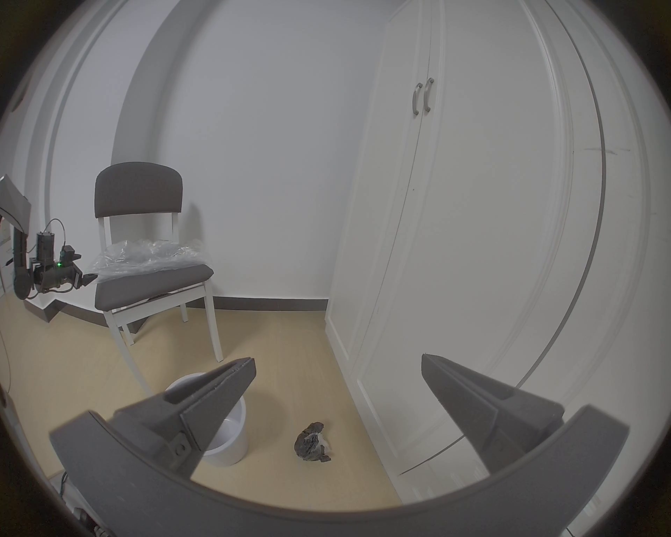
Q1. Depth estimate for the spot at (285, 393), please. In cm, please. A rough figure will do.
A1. About 62 centimeters from the camera.

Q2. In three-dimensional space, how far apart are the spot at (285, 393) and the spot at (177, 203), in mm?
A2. approx 926 millimeters

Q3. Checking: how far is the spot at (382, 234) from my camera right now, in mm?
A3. 526 millimeters from the camera.

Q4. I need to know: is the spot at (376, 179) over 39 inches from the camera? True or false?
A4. false

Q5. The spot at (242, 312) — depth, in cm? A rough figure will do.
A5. 103 centimeters.

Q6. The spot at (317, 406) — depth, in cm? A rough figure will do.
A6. Around 60 centimeters.

